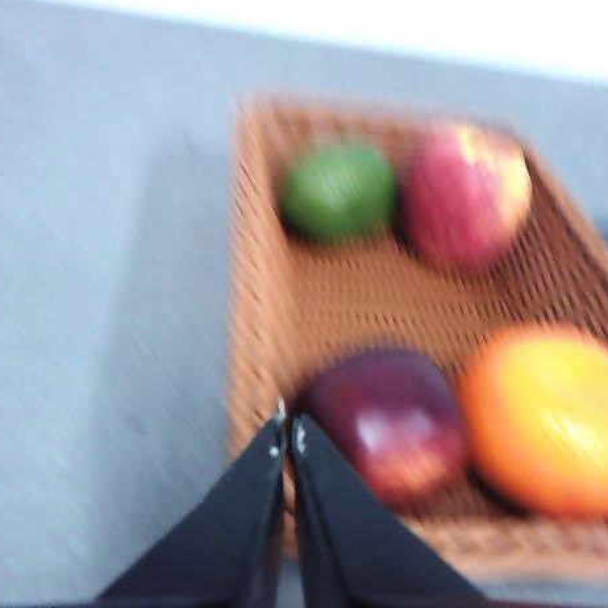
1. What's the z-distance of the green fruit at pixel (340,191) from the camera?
13.1 in.
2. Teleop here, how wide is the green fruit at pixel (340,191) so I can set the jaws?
2.9 in.
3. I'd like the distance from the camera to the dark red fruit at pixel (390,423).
8.0 in.
